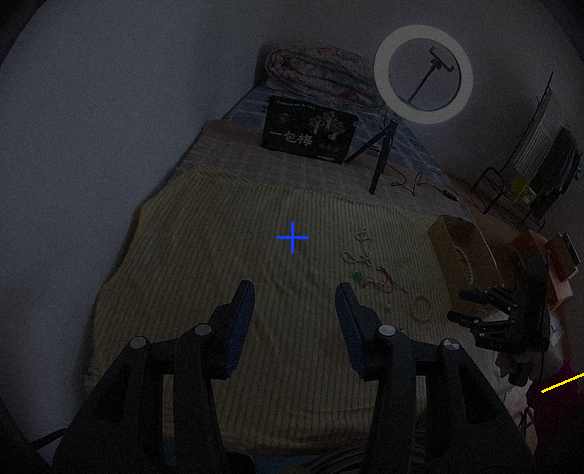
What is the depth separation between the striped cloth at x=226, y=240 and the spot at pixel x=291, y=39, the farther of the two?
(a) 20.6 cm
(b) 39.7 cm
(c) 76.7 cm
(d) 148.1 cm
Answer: c
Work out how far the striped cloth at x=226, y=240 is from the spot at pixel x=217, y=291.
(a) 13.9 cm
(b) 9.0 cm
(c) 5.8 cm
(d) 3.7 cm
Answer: b
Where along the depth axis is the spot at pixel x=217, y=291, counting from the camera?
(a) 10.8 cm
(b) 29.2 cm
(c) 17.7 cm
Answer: b
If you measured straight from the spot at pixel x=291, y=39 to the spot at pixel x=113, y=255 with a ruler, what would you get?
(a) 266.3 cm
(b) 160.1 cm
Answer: b
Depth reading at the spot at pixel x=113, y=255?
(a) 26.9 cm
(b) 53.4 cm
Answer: a
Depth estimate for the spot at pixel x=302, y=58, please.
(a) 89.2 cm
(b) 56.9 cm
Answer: a
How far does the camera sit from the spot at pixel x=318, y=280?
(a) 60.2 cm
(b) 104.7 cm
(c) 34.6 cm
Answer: c
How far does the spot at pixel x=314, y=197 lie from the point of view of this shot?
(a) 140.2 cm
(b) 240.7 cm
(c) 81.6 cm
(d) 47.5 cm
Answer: d
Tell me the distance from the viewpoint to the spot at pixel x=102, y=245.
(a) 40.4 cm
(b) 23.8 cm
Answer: b
